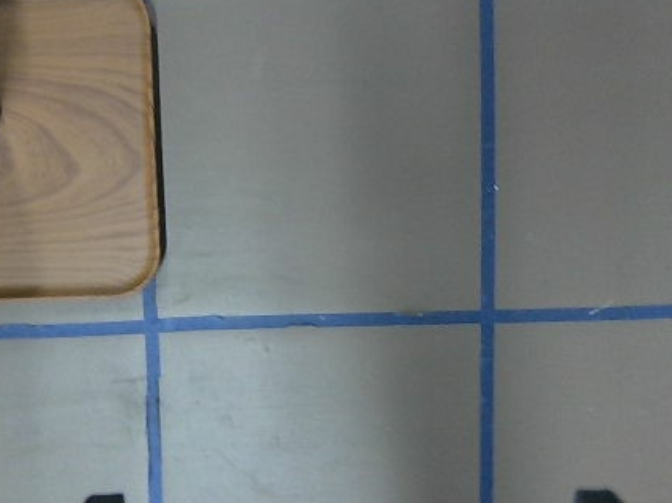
How far would I have to move to get from the surface at (163, 8) to the surface at (604, 297) in a straight line?
=> 0.373 metres.
Find the distance between the surface at (593, 27) and the surface at (32, 306).
=> 0.442 metres.
Please tell me the depth of the surface at (163, 8) as seen from the camera.
=> 0.500 metres.
